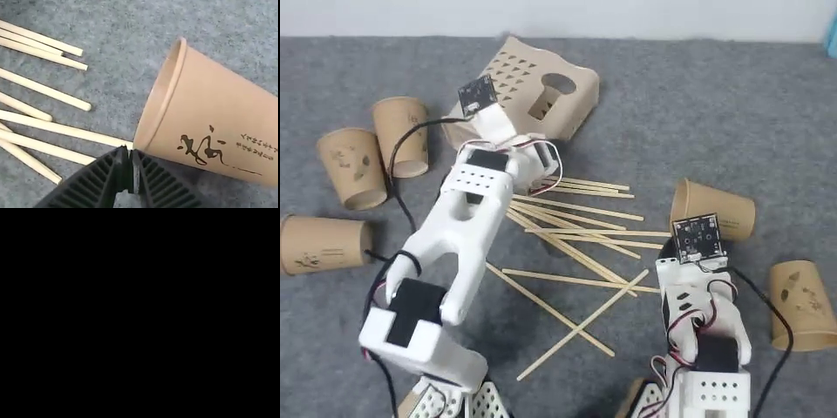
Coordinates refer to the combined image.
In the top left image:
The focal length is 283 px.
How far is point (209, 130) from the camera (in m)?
0.127
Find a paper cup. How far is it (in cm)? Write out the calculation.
Pixel: (224, 123)
Opposite edges: (207, 170), (249, 80)
Size in the image = √((249 − 207)² + (170 − 80)²) = 99 px
Physical size ≈ 4.8 cm
Depth = focal length × physical size / size in the image = 283 × 4.8 / 99 = 13.7 cm
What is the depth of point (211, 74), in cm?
13.0
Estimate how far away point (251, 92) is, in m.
0.135
